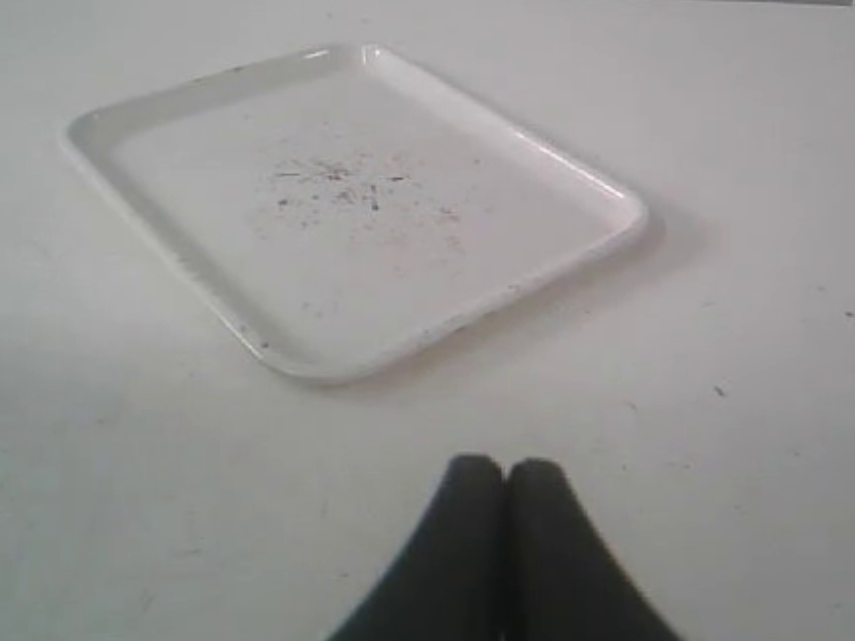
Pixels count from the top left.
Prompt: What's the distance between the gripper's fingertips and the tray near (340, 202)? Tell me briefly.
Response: 35.8 centimeters.

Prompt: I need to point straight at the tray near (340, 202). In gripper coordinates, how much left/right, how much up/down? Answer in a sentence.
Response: It's 7.3 centimeters to the left and 6.0 centimeters down.

